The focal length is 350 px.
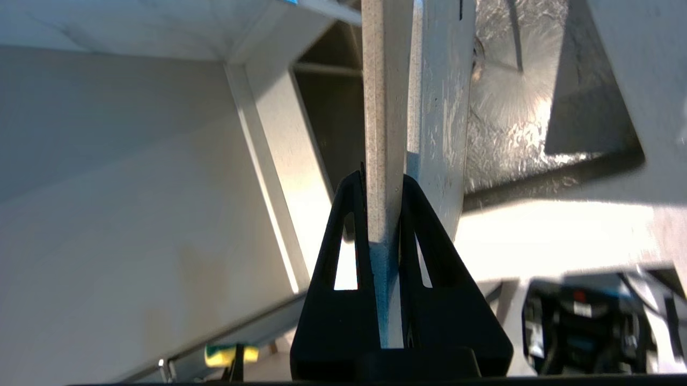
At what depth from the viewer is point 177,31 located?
67.9 centimetres

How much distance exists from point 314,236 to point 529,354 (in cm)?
83.4

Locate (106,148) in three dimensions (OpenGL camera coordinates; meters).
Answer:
(-0.434, 0.082, -0.628)

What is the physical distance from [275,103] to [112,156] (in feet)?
1.120

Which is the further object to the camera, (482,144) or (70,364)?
(482,144)

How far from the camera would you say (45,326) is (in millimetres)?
519

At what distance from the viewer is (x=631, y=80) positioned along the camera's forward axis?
1.152 ft

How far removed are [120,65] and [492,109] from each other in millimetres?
730

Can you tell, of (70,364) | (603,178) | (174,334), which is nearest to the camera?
(603,178)

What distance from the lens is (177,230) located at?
68.0 cm

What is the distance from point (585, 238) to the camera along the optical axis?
404 millimetres

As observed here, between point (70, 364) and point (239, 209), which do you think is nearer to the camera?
point (70, 364)

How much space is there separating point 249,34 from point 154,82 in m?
0.224

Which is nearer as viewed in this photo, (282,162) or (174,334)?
(174,334)

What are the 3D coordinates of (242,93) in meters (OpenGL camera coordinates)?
(-0.246, 0.242, -0.836)

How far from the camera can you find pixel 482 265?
1.624 ft

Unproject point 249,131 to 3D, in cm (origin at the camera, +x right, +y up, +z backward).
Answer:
(-22.7, 14.9, -82.6)

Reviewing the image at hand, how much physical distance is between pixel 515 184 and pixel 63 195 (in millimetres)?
789

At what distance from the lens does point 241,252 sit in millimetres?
757

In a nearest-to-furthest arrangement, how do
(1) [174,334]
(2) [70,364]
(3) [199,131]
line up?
(2) [70,364]
(1) [174,334]
(3) [199,131]

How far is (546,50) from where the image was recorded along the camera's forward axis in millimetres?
572

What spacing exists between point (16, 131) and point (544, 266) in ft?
2.659

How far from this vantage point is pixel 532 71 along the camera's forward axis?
23.48 inches
